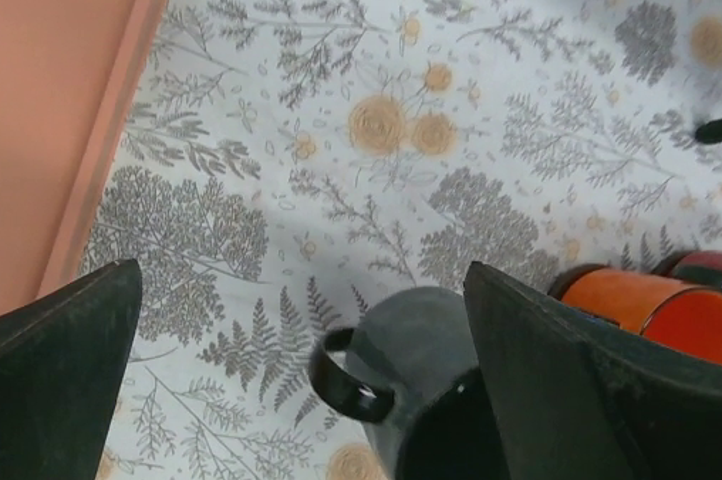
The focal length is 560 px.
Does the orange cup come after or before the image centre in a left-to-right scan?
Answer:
after
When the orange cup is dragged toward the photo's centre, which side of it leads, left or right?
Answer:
left
